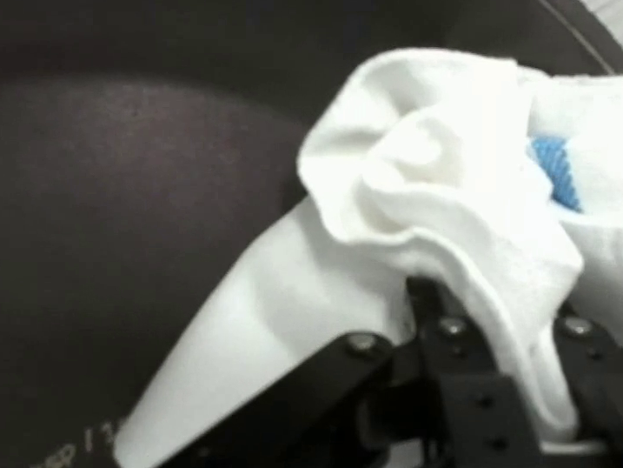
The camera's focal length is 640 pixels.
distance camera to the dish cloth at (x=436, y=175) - 14.6 cm
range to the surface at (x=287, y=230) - 16.9 cm
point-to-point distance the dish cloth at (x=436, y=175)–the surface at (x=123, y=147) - 8.0 cm
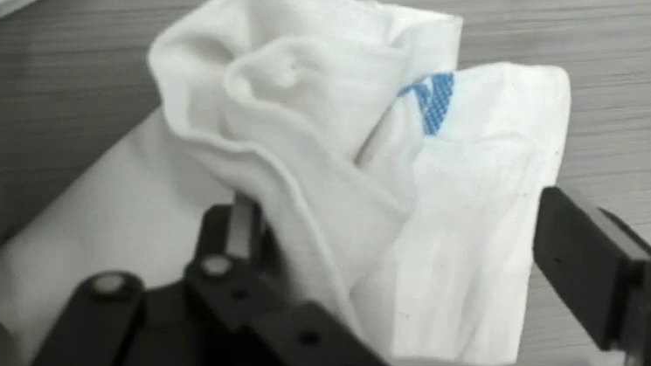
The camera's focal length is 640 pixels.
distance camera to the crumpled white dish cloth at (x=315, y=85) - 15.1 cm
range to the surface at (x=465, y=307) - 21.6 cm
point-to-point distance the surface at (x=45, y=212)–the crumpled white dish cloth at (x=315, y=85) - 10.1 cm
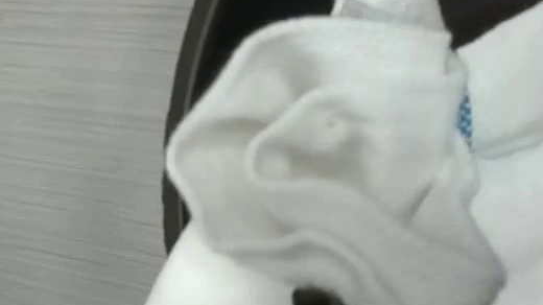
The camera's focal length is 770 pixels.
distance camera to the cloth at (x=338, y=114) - 15.2 cm
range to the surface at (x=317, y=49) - 15.9 cm
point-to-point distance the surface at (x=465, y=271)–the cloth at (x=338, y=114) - 3.9 cm
